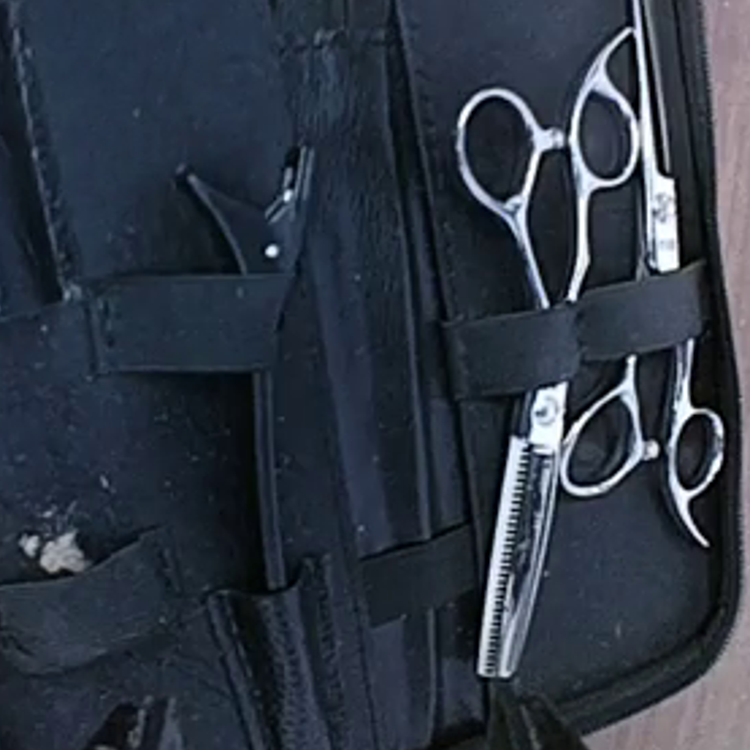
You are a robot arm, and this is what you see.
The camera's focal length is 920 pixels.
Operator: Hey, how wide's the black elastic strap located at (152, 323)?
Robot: I'd say 0.7 inches.
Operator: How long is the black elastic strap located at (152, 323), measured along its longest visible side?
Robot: I'd say 1.3 inches.
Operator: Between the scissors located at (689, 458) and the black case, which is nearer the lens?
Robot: The black case is closest.
